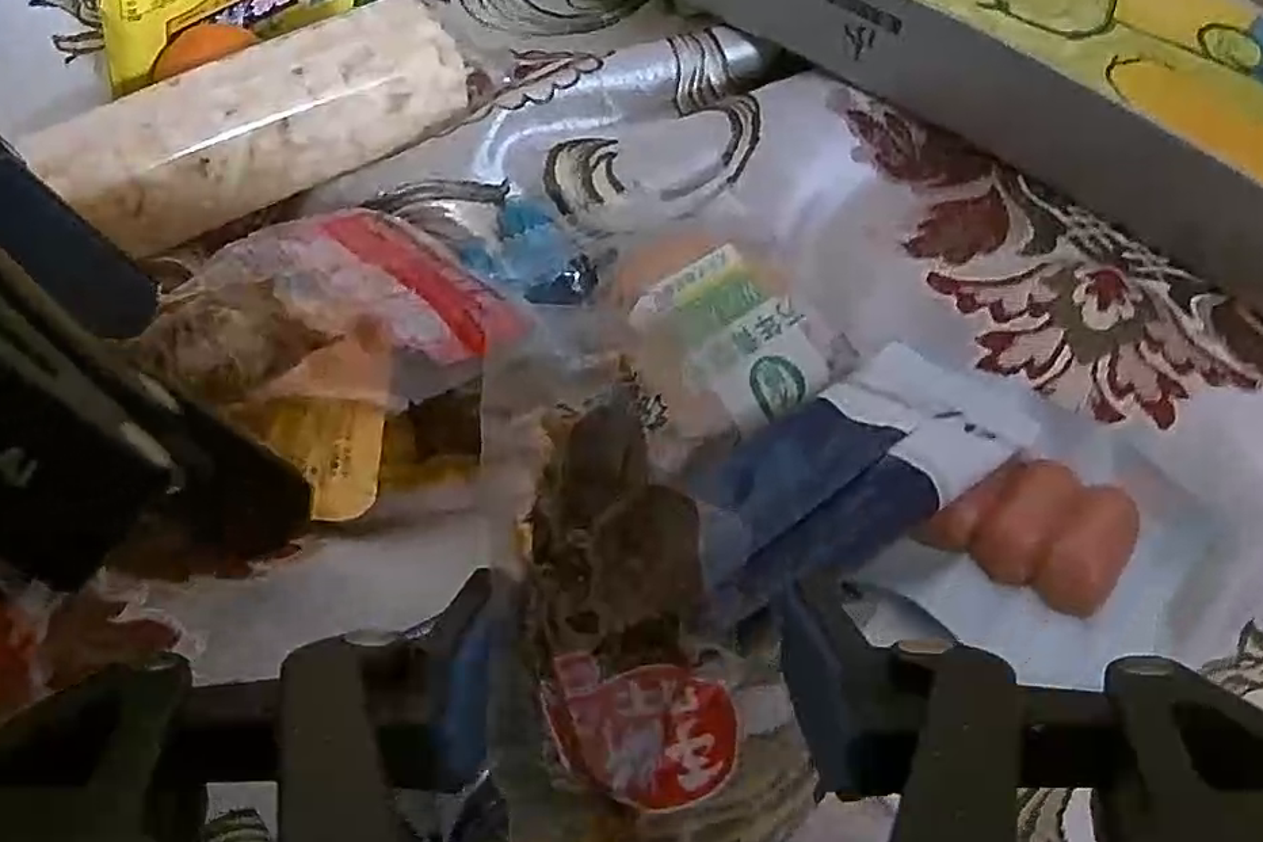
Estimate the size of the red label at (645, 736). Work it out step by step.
Physical size ≈ 2.5 cm
Opposite edges: (549, 726), (737, 747)
Size in the image = √((737 − 549)² + (747 − 726)²) = 189 px
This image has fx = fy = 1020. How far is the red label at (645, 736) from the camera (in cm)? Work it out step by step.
Depth = focal length × physical size ÷ size in the image = 1020 × 2.5 ÷ 189 = 13.5 cm
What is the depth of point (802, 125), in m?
0.27
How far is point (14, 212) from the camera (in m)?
0.16
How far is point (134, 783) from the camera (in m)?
0.07
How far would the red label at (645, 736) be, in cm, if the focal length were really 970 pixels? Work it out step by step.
Depth = focal length × physical size ÷ size in the image = 970 × 2.5 ÷ 189 = 12.8 cm
